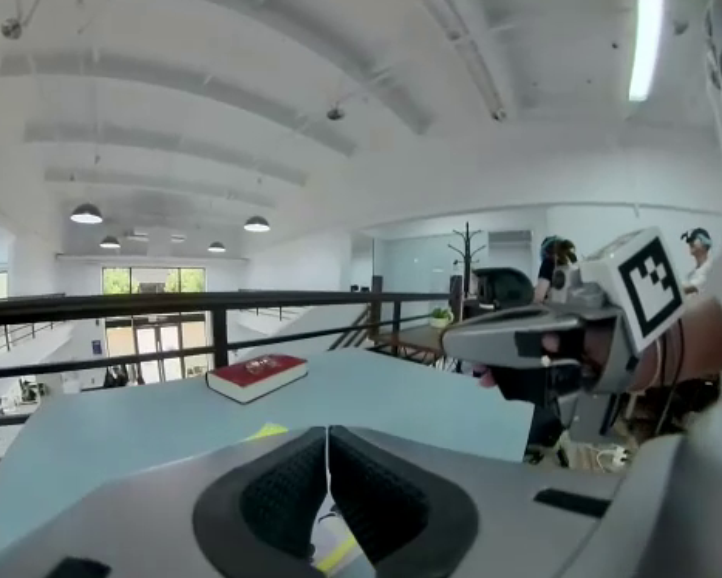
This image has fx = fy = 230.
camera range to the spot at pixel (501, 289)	38 in
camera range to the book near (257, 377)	21 in
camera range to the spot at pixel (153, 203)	161 in
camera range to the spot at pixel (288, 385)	24 in
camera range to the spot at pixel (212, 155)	139 in
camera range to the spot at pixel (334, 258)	197 in
